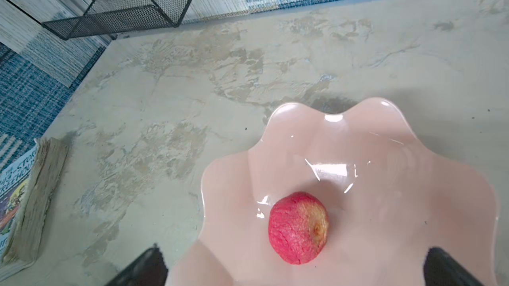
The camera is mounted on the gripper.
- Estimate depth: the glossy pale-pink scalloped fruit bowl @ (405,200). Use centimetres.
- Maybe 23.4 cm.
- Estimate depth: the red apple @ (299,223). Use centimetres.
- Maybe 22.1 cm.
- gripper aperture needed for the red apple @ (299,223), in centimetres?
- 5.1 cm, roughly.
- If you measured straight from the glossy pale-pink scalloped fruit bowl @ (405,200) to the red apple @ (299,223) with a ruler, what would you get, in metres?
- Roughly 0.095 m in a straight line.
